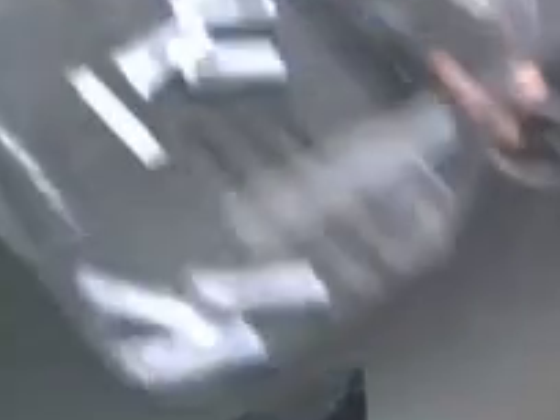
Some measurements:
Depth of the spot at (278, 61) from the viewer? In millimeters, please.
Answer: 413 mm
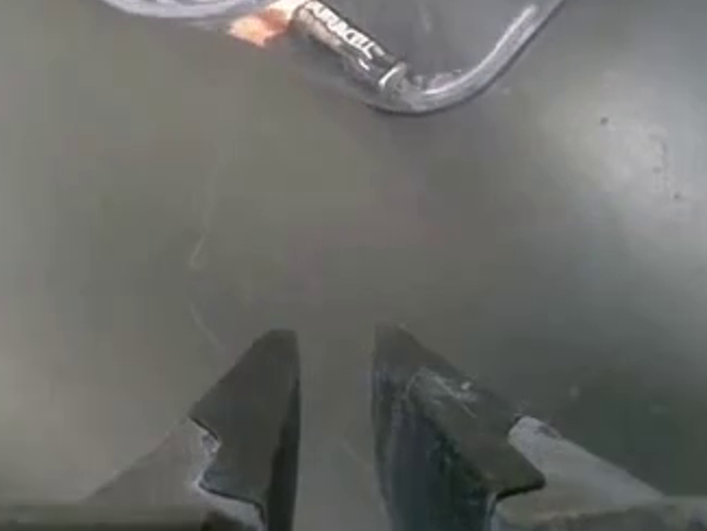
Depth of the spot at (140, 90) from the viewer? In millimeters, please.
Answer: 225 mm
